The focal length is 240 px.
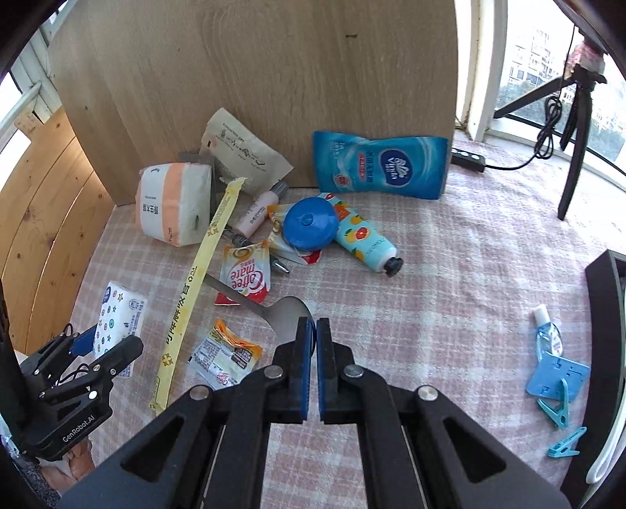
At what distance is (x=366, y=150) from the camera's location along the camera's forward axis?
0.663 feet

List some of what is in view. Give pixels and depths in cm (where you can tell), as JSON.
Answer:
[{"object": "metal spoon", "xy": [286, 313]}, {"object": "Coffee mate sachet", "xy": [247, 274], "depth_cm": 21.1}, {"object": "black container", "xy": [603, 313]}]

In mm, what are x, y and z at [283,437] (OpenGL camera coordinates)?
(-23, -137, -149)

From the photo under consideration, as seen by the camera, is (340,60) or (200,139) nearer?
(340,60)

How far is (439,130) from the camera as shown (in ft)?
0.565

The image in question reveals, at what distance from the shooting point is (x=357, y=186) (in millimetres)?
232

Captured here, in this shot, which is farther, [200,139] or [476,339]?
[200,139]

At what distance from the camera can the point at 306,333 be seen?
0.105m

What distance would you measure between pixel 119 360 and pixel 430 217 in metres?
0.292

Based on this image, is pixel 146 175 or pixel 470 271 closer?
pixel 470 271

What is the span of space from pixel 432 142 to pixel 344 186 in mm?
99

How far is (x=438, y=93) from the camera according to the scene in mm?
146

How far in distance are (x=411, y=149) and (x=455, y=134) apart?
0.502 ft

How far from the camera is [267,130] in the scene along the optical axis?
20.9cm

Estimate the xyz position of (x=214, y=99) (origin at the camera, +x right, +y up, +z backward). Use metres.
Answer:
(-0.099, 0.161, -0.185)

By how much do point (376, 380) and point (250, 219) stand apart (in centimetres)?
19.7

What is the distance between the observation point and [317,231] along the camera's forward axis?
20.7 cm

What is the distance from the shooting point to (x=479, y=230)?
0.639ft
